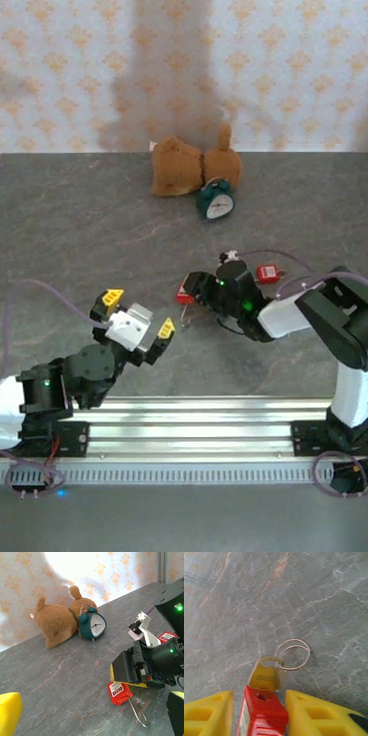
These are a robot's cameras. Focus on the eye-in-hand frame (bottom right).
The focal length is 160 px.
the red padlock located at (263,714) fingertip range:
1.6 cm.
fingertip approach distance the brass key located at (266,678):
1.4 cm.
